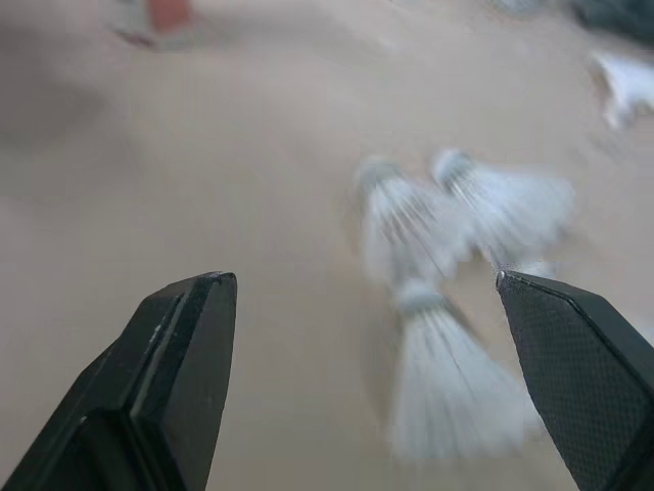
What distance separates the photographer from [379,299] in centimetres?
20.2

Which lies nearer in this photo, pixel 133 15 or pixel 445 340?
pixel 445 340

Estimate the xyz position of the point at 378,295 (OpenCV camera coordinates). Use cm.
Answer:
(2.6, 2.5, 20.4)

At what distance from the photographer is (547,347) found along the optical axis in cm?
8.2

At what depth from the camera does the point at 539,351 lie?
0.085 meters

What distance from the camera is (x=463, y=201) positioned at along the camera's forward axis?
0.241m

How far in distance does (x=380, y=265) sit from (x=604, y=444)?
0.153m

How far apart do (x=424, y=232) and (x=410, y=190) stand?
29 mm

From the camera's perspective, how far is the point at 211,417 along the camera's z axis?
0.074 meters

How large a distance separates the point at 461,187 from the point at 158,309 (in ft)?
0.710

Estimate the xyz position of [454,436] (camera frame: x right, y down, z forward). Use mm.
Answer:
(51, 77, 161)

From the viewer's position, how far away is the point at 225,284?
91mm

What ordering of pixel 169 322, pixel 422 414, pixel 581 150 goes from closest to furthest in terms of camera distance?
pixel 169 322, pixel 422 414, pixel 581 150

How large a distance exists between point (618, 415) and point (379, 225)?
0.172 metres

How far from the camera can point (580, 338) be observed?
0.071 meters

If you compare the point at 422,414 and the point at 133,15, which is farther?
the point at 133,15

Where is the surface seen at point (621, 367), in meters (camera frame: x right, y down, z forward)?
(0.046, 0.019, 0.061)

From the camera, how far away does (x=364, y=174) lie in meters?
0.251

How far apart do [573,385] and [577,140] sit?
302 millimetres

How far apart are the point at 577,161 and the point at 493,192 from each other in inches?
4.11

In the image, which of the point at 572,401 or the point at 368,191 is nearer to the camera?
the point at 572,401

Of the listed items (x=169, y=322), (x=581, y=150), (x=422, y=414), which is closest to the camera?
(x=169, y=322)

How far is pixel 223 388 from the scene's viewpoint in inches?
3.35
